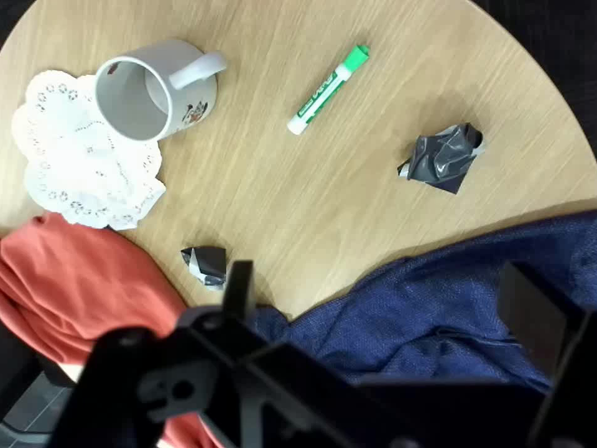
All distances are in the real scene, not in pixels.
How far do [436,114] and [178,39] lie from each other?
29.8 cm

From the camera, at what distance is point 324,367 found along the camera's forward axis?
0.299ft

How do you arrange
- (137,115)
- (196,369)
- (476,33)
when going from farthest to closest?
(137,115), (476,33), (196,369)

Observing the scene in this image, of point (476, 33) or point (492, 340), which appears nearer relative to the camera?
point (476, 33)

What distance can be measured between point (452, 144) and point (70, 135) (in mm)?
478

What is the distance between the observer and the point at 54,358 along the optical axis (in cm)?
71.0

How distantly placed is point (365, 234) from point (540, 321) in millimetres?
441

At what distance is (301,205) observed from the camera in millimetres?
579

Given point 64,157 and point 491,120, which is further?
point 64,157

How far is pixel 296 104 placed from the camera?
1.703 feet

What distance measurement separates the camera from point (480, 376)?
0.572 m

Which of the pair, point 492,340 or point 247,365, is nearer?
point 247,365

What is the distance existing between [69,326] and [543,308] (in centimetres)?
72.1

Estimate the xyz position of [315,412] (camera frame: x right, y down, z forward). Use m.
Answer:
(0.003, 0.033, 0.079)

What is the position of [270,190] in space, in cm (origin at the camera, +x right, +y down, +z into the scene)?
(-3.6, -4.3, 58.0)

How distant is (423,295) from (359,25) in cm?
31.4

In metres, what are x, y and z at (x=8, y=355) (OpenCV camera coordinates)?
(-0.784, 0.356, 1.220)

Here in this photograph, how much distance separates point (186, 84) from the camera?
443mm

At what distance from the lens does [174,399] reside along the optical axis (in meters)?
0.112

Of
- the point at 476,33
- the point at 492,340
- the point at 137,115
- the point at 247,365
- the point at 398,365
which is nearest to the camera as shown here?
the point at 247,365

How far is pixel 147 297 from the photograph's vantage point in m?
0.665

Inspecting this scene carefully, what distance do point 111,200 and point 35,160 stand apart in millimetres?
124

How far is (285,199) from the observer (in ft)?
1.905
